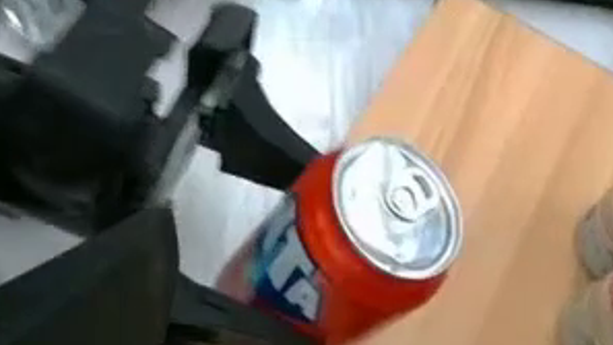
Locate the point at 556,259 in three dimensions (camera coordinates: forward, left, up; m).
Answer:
(0.373, -0.141, -0.049)

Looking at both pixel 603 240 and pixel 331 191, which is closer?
pixel 331 191

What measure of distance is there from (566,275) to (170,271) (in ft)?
1.031

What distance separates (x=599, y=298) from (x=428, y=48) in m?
0.191

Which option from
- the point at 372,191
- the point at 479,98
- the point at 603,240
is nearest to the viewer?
the point at 372,191

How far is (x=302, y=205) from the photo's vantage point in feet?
0.785

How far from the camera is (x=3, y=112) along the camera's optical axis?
223 mm

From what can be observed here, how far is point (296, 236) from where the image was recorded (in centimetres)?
23.9

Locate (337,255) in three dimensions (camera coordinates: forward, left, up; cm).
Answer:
(22.7, -1.1, -2.7)

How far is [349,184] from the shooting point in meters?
0.231

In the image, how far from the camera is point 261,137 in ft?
0.965

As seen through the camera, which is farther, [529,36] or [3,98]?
[529,36]

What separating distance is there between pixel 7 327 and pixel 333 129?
0.377 metres

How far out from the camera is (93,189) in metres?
0.243

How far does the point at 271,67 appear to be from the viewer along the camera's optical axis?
0.457 metres

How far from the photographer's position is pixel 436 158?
389mm

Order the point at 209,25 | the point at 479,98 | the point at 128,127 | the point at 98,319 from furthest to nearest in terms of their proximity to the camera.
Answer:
the point at 479,98 > the point at 209,25 > the point at 128,127 > the point at 98,319

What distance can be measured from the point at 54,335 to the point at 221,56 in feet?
0.743

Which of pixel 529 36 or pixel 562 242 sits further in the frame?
pixel 529 36

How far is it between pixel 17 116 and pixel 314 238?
104 millimetres

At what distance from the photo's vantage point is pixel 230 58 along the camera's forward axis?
0.292 m

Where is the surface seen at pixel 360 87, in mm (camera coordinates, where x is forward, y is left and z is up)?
(460, -38, 59)

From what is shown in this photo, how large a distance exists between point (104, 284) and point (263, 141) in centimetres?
21.6
